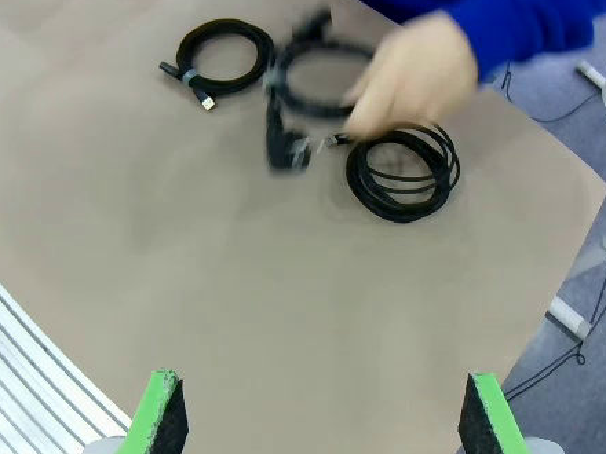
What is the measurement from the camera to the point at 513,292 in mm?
542

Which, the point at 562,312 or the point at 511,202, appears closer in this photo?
the point at 511,202

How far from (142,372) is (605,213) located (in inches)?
64.83

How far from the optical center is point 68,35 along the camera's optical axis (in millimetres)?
635

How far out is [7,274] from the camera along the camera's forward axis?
0.518 meters

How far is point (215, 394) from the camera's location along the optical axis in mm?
490

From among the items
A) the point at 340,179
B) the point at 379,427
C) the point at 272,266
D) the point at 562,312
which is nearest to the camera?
the point at 379,427

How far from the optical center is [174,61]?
622 millimetres

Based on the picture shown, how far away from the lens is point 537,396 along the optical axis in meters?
1.348

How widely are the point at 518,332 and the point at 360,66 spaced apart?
0.384 meters

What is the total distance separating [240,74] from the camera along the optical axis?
0.618 m

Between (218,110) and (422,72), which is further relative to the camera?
(218,110)

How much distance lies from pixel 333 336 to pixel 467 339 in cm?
14.9

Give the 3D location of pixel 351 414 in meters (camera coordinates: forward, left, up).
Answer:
(0.490, -0.050, -0.192)

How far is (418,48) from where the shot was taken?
0.416m

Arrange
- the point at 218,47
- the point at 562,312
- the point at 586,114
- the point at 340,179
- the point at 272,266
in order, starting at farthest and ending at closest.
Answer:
1. the point at 586,114
2. the point at 562,312
3. the point at 218,47
4. the point at 340,179
5. the point at 272,266

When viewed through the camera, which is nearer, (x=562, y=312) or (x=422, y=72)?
(x=422, y=72)

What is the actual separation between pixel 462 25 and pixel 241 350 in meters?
0.383

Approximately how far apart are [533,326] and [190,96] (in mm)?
496

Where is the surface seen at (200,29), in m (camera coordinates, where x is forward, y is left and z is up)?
(0.620, 0.135, 0.262)

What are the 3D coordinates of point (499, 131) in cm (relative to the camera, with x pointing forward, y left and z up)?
(61.3, -25.4, 12.7)

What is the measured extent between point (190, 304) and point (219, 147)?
18.7cm

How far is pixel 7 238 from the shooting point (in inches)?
20.95
